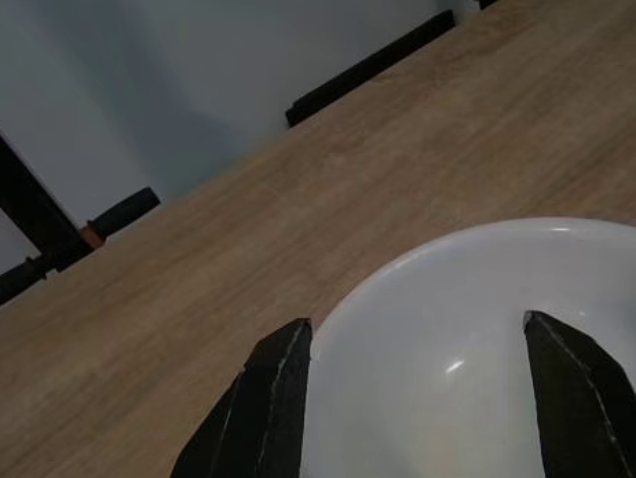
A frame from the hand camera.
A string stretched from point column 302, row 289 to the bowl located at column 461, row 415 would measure 12 cm.
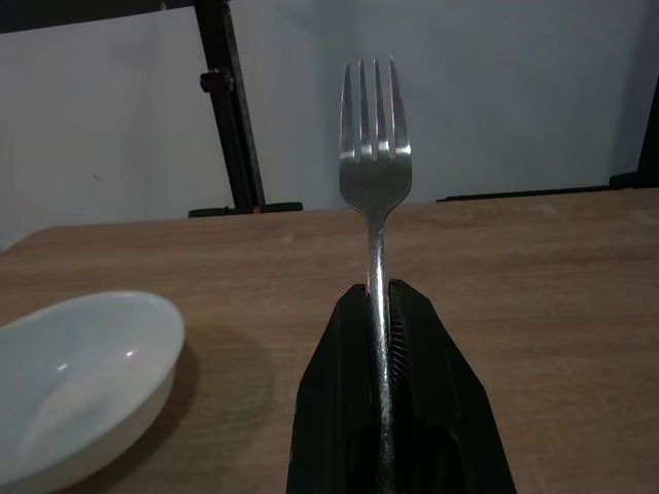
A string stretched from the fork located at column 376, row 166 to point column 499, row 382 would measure 18 cm.
